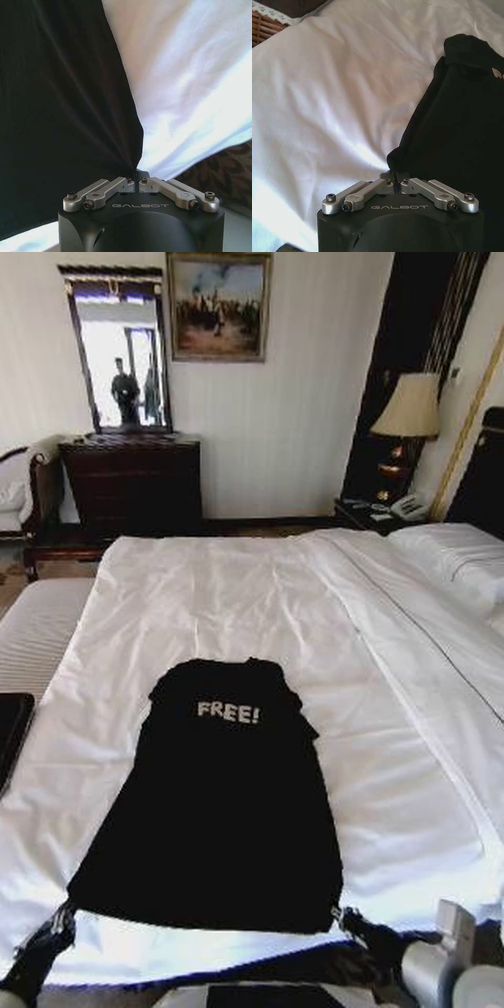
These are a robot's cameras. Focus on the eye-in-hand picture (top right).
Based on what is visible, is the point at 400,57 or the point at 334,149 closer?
the point at 334,149

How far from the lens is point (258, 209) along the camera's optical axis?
0.202 meters

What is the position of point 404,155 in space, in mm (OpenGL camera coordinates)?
(35, -39, -272)

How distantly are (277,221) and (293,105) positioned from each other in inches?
4.88

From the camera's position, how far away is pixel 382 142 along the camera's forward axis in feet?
0.899

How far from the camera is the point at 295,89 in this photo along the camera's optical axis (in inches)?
9.86

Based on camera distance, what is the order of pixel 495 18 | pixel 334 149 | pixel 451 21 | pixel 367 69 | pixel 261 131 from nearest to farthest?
pixel 261 131, pixel 334 149, pixel 367 69, pixel 451 21, pixel 495 18

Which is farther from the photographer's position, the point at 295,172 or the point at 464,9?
the point at 464,9

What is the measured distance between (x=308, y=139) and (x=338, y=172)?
0.050m

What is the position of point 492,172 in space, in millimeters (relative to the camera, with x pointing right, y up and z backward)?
(178, -73, -315)

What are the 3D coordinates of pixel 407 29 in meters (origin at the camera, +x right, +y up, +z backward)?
(0.074, 0.241, -0.515)

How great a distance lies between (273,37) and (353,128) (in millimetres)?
172

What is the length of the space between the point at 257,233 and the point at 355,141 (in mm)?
153

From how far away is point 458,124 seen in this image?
0.346 metres

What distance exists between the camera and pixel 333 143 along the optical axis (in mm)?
246

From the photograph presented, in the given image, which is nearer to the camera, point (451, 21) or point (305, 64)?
point (305, 64)

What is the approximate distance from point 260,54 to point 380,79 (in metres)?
0.171

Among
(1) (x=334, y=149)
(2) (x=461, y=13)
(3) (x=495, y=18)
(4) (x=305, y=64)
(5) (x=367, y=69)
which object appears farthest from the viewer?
(3) (x=495, y=18)

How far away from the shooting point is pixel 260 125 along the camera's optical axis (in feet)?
0.711

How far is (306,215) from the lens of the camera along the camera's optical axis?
21.0 cm

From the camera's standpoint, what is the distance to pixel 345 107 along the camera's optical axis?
10.74 inches

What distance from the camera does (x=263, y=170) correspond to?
0.671ft

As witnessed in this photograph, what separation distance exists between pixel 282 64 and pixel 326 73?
55mm
